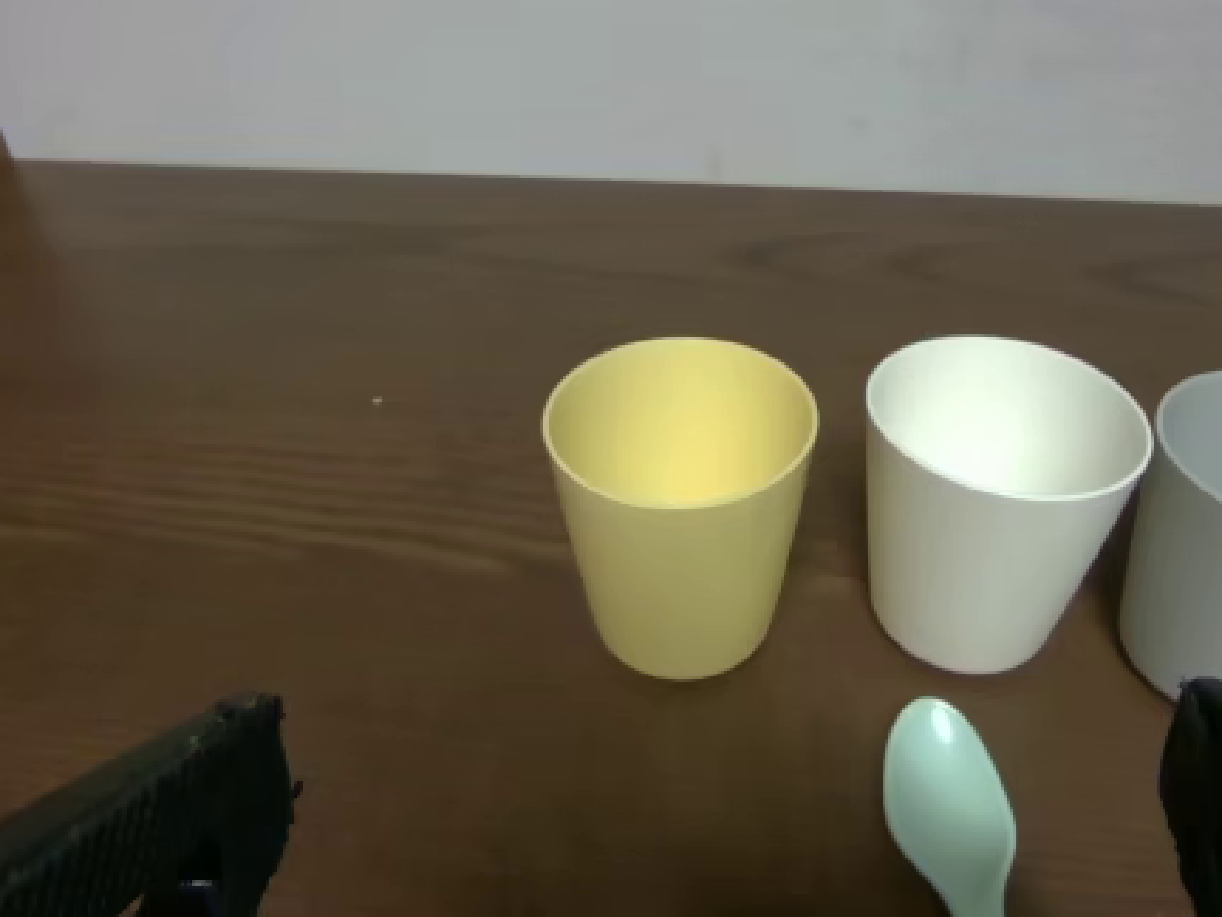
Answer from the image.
Along whichever side is longest, how long is the yellow cup at pixel (680, 417)?
About 10.2cm

gripper aperture needed for the yellow cup at pixel (680, 417)?
About 6.6cm

Looking at this photo, what's the depth of the yellow cup at pixel (680, 417)?
About 29.4cm

